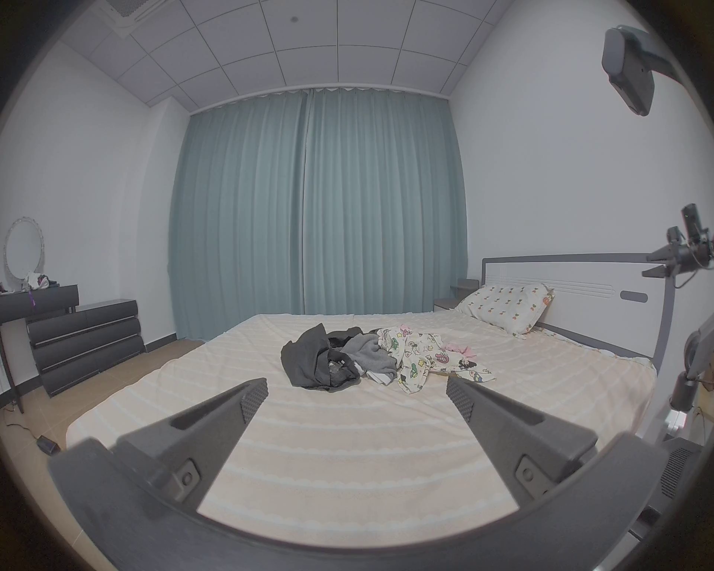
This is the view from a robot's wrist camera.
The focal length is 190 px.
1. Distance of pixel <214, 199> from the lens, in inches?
64.7 in
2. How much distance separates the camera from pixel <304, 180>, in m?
1.694 m
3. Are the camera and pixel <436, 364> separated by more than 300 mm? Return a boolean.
true
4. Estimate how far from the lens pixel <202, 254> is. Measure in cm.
168.6 cm
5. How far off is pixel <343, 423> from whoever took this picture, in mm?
395 mm
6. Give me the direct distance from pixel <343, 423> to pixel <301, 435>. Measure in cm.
10.0 cm
